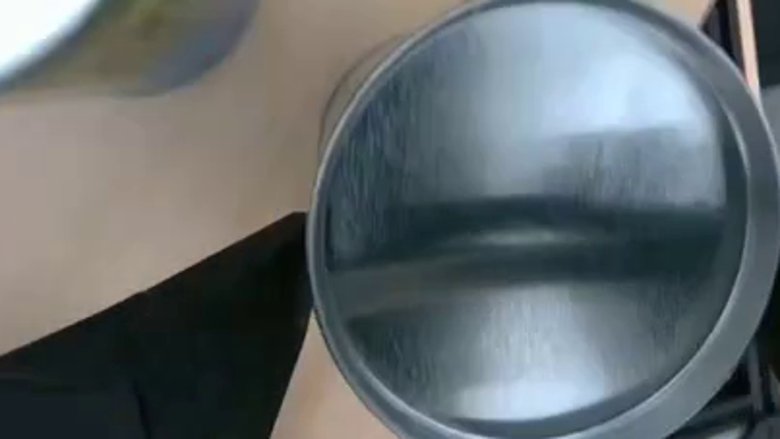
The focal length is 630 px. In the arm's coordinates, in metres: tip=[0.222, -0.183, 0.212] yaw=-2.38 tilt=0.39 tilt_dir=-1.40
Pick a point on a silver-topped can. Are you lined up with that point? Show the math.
Silver-topped can: at (550, 225)
Spot straight below the gripper: (538, 236)
Gap right in the picture ≈ -0.005 m
Gap up in the picture ≈ 0.005 m
Picture right, in the arm's axes = (cos(yaw), sin(yaw)) = (cos(-2.38), sin(-2.38)) = (-0.724, -0.690)
Picture up, in the arm's axes = (-sin(yaw), cos(yaw)) = (0.690, -0.724)
Move = gap right × picture right + gap up × picture up = -0.005 × (-0.724, -0.690) + 0.005 × (0.690, -0.724) = (0.007, 0.000) m
Target = tip + move = (0.222, -0.183) + (0.007, 0.000) = (0.229, -0.183) m
Length of the move = √(0.007² + 0.000²) = 0.007 m
Lined up (within 0.02 m)? 0.007 < 0.02, so yes
